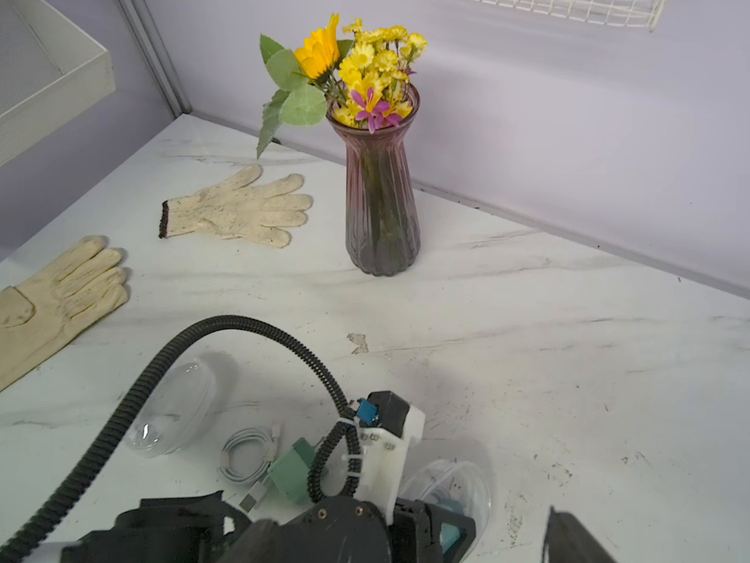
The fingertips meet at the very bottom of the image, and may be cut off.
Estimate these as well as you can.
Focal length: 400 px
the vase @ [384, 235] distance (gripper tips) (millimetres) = 431
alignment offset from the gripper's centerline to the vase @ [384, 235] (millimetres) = 37 left, 55 down
